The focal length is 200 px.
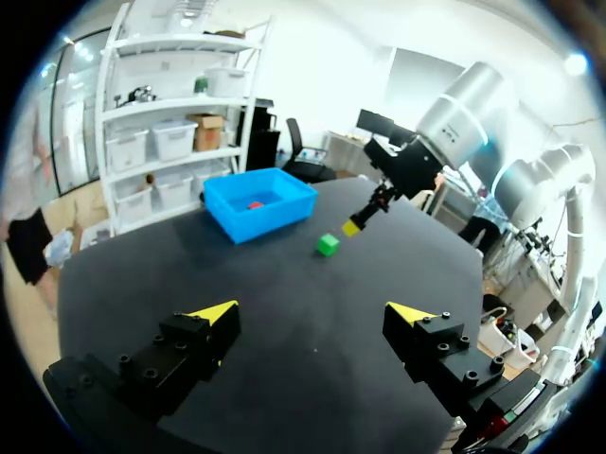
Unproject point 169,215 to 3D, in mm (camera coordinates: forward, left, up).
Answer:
(1231, 1068, 123)

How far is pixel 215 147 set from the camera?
1276mm

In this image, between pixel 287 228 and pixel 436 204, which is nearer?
pixel 287 228

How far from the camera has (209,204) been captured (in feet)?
1.352

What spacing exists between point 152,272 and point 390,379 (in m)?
0.416

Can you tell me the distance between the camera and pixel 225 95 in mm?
1077

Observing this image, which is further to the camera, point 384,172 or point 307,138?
point 307,138

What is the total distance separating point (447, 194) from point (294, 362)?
313.8cm

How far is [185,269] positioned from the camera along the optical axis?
289 millimetres

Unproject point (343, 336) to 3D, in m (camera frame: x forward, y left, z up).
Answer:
(0.270, -0.048, -0.158)

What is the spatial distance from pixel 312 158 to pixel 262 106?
87.2 cm

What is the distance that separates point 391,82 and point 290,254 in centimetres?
377.7

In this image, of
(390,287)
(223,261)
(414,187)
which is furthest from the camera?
(390,287)

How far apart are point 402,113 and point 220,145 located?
2989 mm

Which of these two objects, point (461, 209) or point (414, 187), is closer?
point (414, 187)

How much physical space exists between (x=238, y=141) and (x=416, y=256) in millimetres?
1824

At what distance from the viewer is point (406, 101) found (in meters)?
2.610

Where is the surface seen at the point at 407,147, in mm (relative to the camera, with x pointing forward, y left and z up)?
(251, -141, 124)

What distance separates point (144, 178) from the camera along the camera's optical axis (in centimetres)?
93.6

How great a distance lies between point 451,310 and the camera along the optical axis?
0.351 meters

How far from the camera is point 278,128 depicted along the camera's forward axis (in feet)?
7.006

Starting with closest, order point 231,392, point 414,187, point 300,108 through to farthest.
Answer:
point 231,392 < point 414,187 < point 300,108

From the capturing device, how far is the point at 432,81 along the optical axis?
2.161 metres
